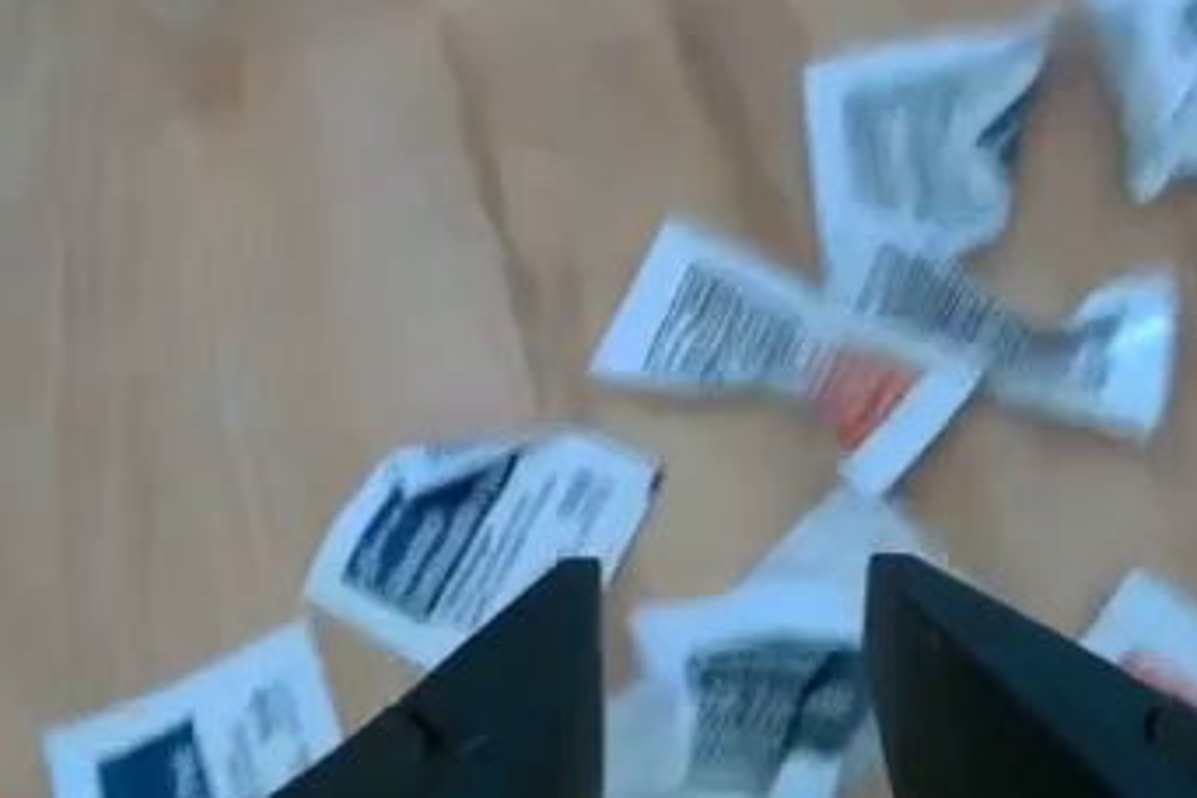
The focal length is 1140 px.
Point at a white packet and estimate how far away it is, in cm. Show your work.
Location: (726, 330)
Opposite edges: (633, 294), (930, 443)
Span in the image = √((930 - 633)² + (443 - 294)²) = 332 px
Physical span ≈ 5.9 cm
Distance from the camera = focal length · physical span / span in the image = 1140 · 5.9 / 332 = 20.3 cm
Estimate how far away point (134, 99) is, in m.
0.262
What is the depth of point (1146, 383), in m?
0.177
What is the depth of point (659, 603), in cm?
18.8
